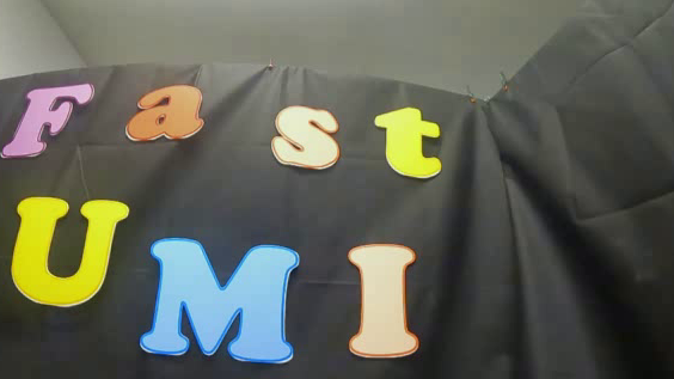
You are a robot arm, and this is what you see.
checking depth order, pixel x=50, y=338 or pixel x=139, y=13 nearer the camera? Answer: pixel x=50, y=338
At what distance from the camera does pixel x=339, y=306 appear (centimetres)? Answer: 84.4
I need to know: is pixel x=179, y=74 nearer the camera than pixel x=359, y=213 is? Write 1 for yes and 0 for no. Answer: 0
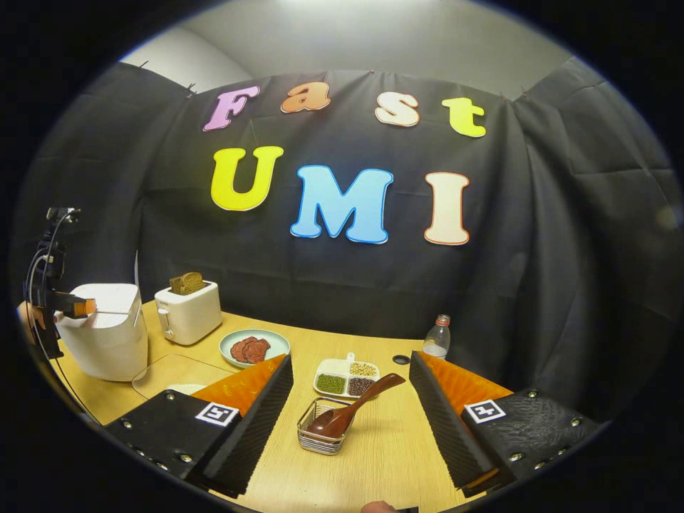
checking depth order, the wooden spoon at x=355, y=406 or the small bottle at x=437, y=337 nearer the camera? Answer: wooden spoon
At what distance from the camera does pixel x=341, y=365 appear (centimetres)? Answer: 53.3
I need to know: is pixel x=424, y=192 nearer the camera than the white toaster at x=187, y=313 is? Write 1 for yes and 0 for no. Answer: 0
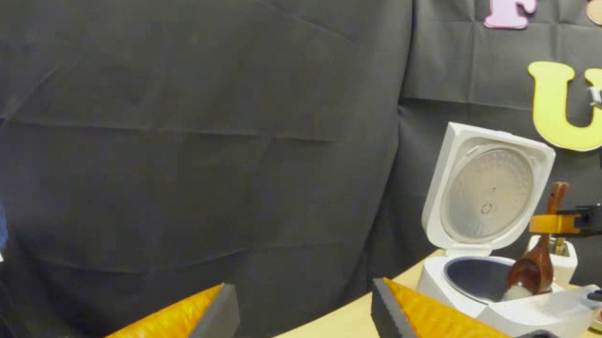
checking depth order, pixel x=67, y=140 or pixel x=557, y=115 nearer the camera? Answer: pixel x=67, y=140
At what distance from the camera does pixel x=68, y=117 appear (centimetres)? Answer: 48.1
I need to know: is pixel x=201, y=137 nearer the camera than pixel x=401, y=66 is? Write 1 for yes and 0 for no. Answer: 1
